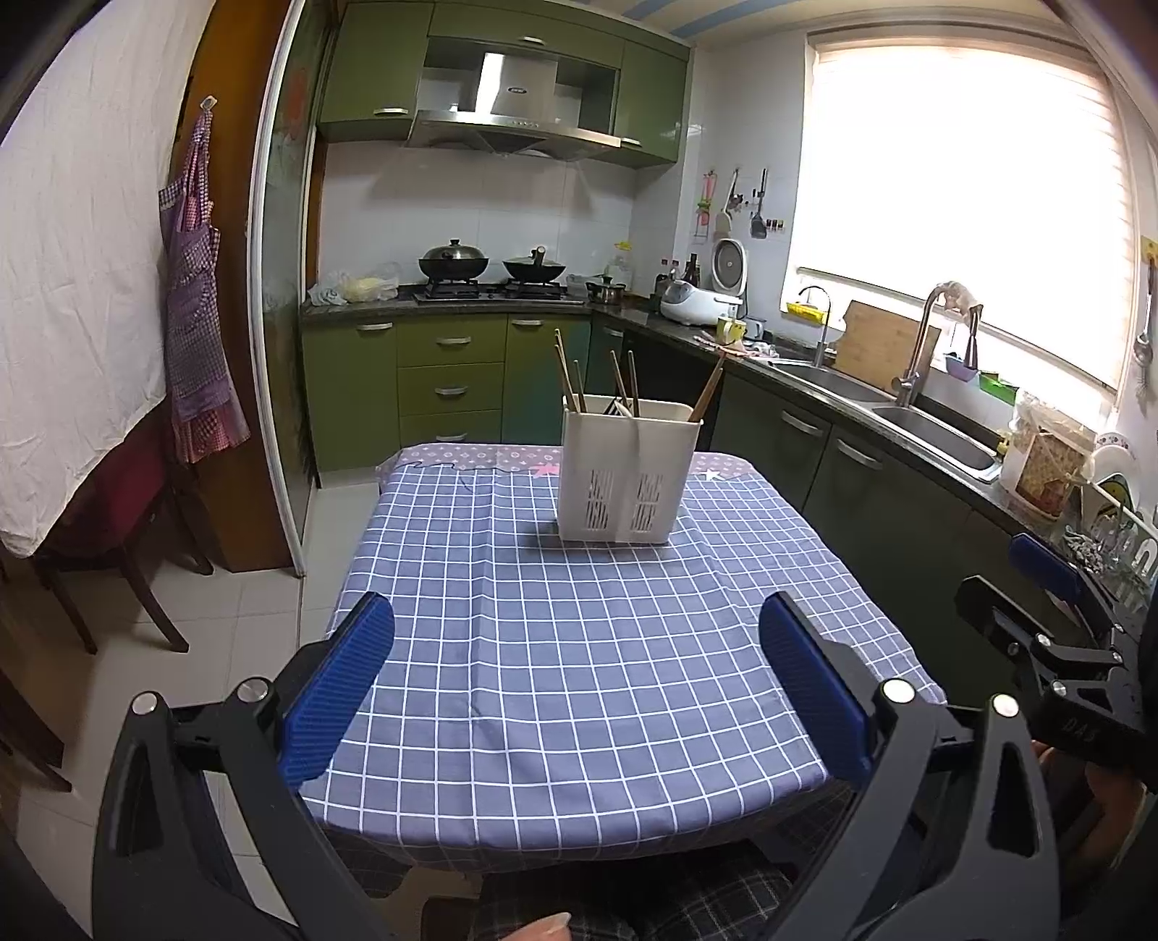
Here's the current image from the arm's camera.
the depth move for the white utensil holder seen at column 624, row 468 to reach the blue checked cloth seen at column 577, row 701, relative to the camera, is closer
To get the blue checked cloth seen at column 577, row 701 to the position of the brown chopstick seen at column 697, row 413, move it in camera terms 12.9 centimeters right, 24.6 centimeters up and 13.8 centimeters forward.
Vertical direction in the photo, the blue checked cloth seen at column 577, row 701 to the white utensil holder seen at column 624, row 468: up.
